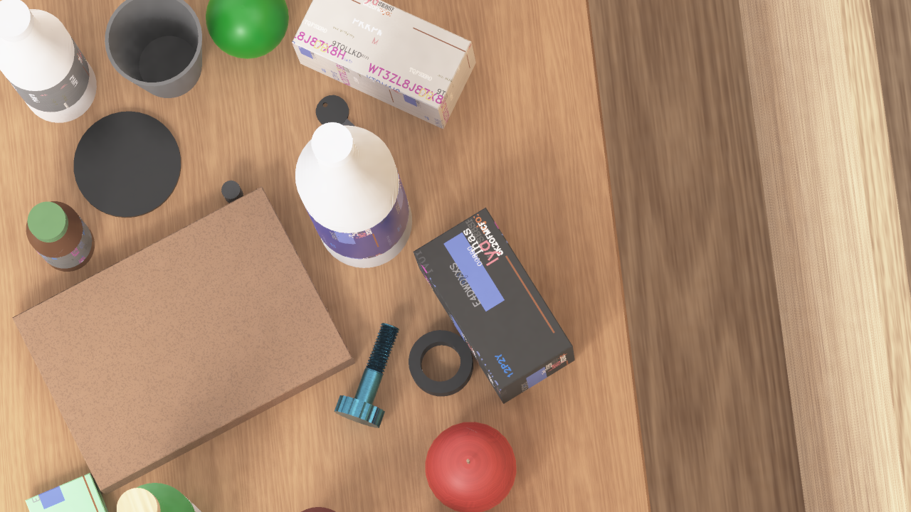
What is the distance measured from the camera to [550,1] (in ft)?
9.80

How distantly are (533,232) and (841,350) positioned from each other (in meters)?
0.31

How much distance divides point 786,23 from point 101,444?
2.095 feet

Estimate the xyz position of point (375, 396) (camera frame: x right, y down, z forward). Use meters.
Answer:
(-0.063, 0.111, 2.918)

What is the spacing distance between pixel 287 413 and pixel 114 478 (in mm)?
148

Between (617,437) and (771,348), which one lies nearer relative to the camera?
(617,437)

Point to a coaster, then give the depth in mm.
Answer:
(127, 164), 2979 mm

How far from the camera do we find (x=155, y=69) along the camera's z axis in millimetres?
2992

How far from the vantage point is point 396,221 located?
2861 mm

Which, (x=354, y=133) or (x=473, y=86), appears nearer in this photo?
(x=354, y=133)

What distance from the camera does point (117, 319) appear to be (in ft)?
9.61

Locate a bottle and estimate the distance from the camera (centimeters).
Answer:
(354,195), 274.5 centimeters

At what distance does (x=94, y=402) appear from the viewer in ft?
9.57

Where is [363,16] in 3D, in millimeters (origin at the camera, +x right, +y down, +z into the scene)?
(-73, -190, 2919)

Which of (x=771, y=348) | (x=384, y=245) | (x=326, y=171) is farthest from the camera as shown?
(x=771, y=348)

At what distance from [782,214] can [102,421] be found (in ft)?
2.39

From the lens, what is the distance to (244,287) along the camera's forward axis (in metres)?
2.93

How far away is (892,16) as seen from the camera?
143.27 inches

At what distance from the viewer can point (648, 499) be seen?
9.552 ft
